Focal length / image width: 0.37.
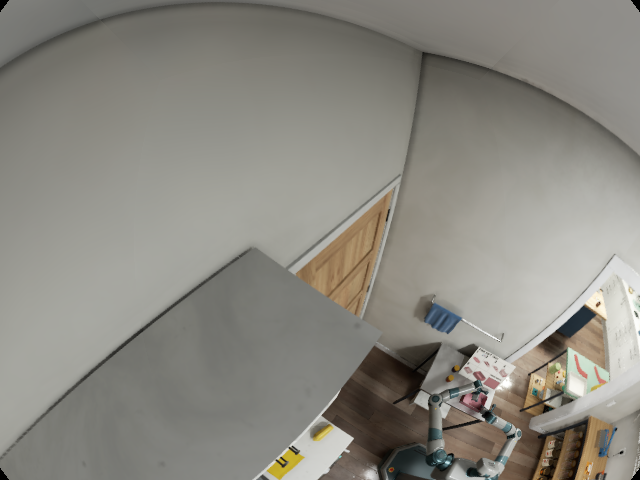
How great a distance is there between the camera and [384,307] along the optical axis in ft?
6.736

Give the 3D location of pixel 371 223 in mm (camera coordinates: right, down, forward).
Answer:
(278, -89, 1256)

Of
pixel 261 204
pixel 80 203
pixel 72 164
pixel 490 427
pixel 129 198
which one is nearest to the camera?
pixel 72 164

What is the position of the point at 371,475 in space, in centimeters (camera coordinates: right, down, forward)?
(49.2, 224.8, 142.0)

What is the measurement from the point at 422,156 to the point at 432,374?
162.6 centimetres

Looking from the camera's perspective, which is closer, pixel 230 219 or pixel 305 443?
pixel 230 219

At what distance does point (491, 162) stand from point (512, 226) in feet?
1.201

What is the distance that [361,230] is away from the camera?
1.176 meters

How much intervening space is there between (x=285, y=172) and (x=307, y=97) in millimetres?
186

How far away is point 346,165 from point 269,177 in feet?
1.078

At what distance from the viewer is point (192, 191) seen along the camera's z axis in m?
0.366

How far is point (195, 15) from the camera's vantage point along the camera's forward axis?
19.9 cm

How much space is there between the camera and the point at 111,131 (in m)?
0.207

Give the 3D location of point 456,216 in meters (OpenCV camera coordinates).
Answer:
(0.774, -0.133, 1.186)

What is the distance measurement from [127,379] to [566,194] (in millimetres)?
1655

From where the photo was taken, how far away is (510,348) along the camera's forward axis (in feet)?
4.225

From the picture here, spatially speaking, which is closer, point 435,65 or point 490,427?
point 435,65

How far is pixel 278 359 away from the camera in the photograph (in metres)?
0.355

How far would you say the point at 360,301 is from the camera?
1.897 metres

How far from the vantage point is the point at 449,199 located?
3.825ft

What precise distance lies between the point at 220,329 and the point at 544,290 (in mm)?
1643

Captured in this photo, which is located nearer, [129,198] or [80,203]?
[80,203]

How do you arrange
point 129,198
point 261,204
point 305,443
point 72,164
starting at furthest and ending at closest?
point 305,443 > point 261,204 > point 129,198 > point 72,164
